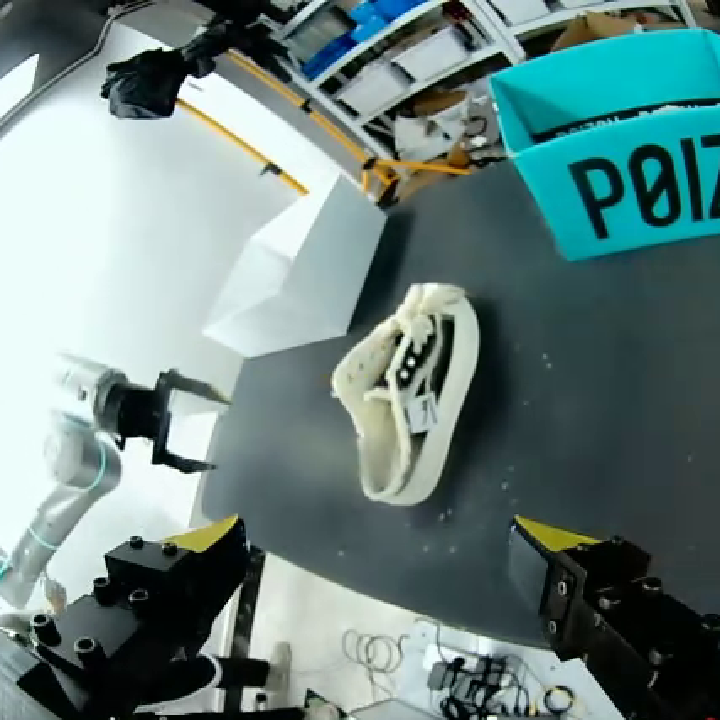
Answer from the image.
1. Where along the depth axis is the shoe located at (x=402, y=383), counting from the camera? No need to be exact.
33 cm
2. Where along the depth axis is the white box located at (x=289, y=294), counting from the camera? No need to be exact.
51 cm
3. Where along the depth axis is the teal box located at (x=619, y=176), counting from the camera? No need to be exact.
22 cm
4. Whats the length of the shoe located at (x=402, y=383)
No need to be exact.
24 cm
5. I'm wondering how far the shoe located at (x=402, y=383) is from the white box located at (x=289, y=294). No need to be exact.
27 cm
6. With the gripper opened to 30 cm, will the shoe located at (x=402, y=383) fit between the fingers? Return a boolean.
True
